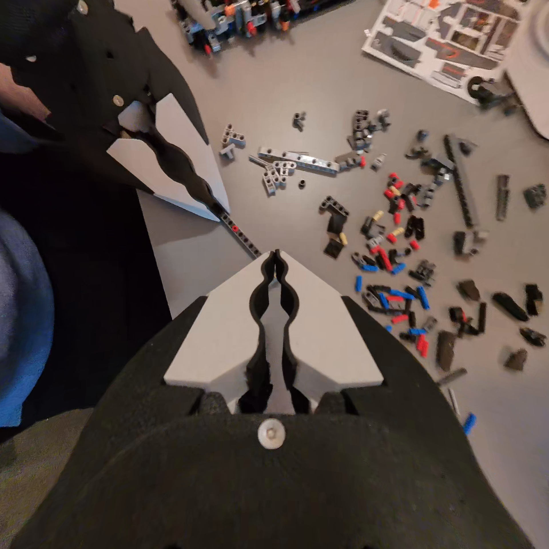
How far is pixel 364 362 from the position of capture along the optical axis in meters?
0.069

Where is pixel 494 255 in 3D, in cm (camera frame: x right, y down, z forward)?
(22.9, -1.9, 24.0)

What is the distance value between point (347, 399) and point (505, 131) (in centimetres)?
35.7

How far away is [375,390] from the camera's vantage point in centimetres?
6.2

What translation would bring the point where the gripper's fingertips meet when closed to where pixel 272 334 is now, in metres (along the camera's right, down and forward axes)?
(-0.002, 0.076, 0.079)

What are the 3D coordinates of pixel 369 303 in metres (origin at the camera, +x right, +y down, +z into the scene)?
(0.095, 0.030, 0.232)

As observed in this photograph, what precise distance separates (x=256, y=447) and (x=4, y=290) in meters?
0.332

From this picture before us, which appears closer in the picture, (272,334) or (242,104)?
(272,334)

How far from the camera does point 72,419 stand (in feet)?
3.082

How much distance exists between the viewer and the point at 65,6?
0.271 feet

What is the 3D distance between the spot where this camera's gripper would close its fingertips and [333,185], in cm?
13.9

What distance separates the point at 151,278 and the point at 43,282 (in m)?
0.121

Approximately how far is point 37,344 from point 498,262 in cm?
53.0

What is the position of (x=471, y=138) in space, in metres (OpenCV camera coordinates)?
(0.215, -0.148, 0.252)

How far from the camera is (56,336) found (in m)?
0.312

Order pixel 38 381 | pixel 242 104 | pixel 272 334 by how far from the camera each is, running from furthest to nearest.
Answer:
pixel 38 381 > pixel 242 104 > pixel 272 334

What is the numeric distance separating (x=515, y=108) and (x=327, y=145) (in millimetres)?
205

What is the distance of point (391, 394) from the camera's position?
61 millimetres

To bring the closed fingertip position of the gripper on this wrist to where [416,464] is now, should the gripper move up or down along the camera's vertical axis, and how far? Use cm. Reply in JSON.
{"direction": "down", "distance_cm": 5.2}

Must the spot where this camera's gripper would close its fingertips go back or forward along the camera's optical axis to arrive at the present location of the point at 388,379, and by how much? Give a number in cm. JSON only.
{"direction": "back", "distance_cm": 8.8}

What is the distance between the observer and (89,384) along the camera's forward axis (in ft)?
1.135

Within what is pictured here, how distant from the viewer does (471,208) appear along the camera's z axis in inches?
9.32

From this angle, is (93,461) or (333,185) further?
(333,185)

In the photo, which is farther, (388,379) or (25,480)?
(25,480)

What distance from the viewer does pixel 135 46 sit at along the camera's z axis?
0.146m

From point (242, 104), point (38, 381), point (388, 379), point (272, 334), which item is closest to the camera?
point (388, 379)

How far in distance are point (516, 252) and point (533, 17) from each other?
271 millimetres
